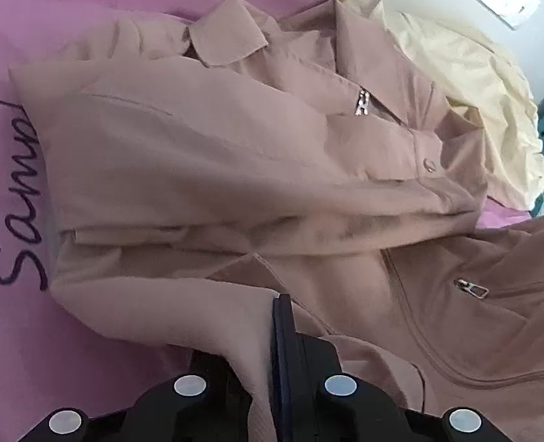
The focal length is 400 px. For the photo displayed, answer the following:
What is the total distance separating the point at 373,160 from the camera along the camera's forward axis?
34.8cm

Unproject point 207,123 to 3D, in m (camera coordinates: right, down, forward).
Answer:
(-0.040, -0.061, 0.247)

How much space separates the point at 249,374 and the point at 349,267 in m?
0.205

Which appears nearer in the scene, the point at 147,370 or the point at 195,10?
the point at 147,370

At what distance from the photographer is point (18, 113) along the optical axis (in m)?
0.235

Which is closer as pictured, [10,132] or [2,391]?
[2,391]

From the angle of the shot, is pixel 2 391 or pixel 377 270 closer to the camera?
pixel 2 391

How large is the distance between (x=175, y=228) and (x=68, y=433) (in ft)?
0.542

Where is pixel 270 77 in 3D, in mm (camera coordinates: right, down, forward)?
(-1, -123, 334)

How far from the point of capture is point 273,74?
335 millimetres

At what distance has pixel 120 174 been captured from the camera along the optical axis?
197 mm

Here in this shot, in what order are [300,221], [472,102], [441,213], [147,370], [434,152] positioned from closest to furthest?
[147,370], [300,221], [441,213], [434,152], [472,102]

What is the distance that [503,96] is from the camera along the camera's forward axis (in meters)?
0.547

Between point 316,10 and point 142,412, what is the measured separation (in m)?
0.446

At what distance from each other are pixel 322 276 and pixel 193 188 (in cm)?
11.2

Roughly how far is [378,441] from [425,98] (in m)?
0.437

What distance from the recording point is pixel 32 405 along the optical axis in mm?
158

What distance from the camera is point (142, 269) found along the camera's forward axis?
213 mm

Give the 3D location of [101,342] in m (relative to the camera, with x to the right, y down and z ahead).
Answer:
(-0.089, 0.065, 0.194)

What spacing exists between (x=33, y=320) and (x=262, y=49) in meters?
0.282

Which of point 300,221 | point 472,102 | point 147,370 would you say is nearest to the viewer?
point 147,370

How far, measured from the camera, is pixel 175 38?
31.7cm

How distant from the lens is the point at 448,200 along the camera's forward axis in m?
0.339
